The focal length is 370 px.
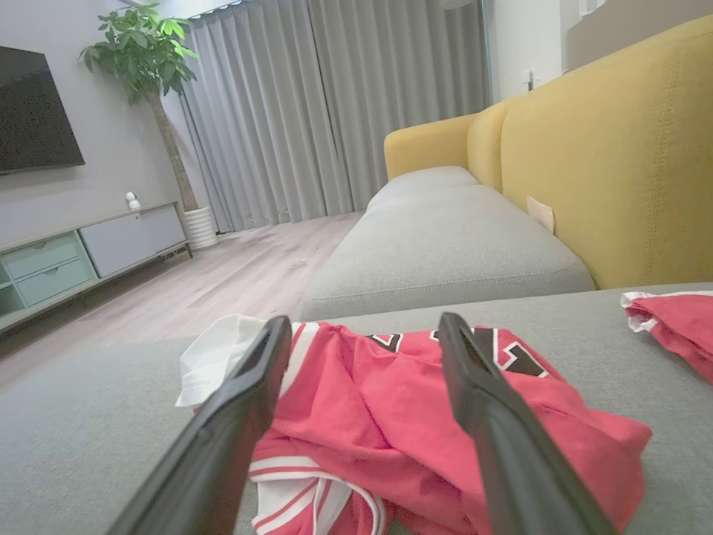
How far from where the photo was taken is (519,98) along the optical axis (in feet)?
4.878

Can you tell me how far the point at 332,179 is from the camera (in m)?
3.939

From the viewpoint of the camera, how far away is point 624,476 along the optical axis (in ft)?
0.553

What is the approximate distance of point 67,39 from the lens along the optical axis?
2677mm

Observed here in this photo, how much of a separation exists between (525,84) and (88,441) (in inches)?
101.76

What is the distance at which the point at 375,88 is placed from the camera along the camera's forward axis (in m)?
3.618

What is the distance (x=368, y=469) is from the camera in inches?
7.27

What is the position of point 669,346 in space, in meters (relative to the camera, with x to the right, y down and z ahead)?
(0.249, 0.062, 0.277)

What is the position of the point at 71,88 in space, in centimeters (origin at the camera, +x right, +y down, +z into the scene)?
(-204.2, -128.7, 266.1)

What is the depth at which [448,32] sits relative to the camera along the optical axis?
11.102ft

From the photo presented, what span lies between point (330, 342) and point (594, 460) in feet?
0.553

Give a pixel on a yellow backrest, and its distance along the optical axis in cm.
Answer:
(671, 163), 48.3 cm

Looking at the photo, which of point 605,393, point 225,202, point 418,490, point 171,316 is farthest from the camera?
point 225,202

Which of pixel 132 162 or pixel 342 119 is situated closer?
pixel 132 162

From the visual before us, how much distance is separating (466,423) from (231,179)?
4.392m

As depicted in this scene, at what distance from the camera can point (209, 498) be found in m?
0.058

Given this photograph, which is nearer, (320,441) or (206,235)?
(320,441)

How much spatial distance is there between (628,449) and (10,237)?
2903 mm
